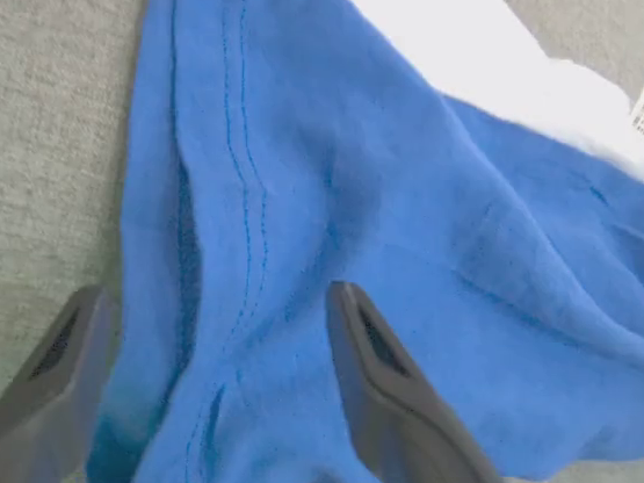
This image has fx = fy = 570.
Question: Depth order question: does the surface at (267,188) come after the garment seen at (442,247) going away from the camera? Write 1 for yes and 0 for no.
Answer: 0

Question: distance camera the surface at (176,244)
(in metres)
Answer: Roughly 0.150 m

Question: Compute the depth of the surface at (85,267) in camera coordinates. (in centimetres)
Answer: Roughly 13.7 cm

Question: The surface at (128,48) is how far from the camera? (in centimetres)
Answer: Roughly 14.7 cm

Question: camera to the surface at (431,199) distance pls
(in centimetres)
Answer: Roughly 20.6 cm

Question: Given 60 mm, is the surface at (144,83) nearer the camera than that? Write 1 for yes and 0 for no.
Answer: 0

